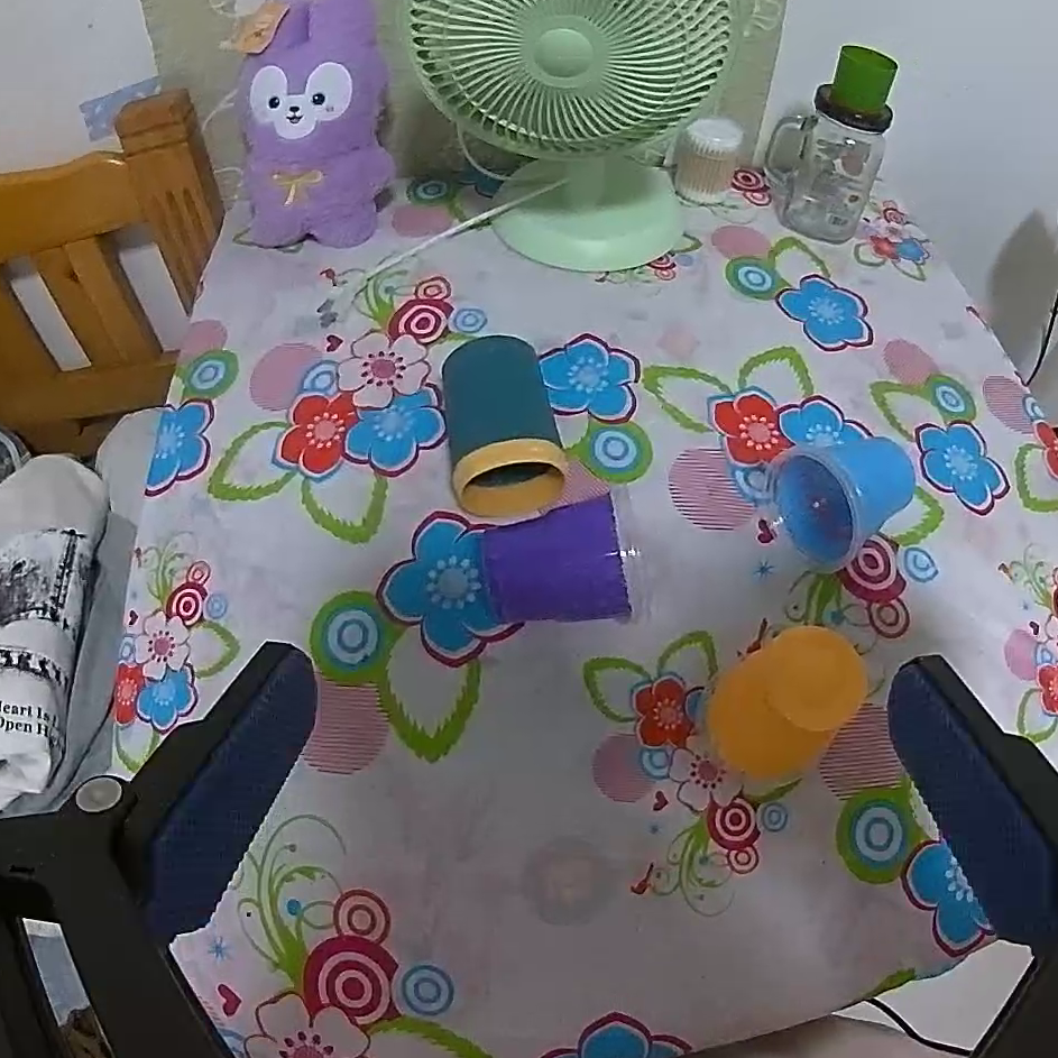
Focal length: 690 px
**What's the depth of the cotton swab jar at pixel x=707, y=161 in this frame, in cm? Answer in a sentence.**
Relative to the camera, the cotton swab jar at pixel x=707, y=161 sits at a depth of 60.6 cm.

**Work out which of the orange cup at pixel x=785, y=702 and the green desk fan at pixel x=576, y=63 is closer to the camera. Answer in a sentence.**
In the depth comparison of the orange cup at pixel x=785, y=702 and the green desk fan at pixel x=576, y=63, the closer one is the orange cup.

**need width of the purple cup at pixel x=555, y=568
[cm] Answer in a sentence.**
The purple cup at pixel x=555, y=568 is approximately 7.1 cm in width.

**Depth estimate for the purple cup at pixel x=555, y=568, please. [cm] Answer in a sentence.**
Seen from the camera, the purple cup at pixel x=555, y=568 lies at a depth of 34.2 cm.

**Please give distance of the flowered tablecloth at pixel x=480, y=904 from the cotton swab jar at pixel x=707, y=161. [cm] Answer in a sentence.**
The flowered tablecloth at pixel x=480, y=904 and the cotton swab jar at pixel x=707, y=161 are 61.5 cm apart.

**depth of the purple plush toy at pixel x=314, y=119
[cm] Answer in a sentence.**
From the lens, the purple plush toy at pixel x=314, y=119 is about 48.2 cm away.

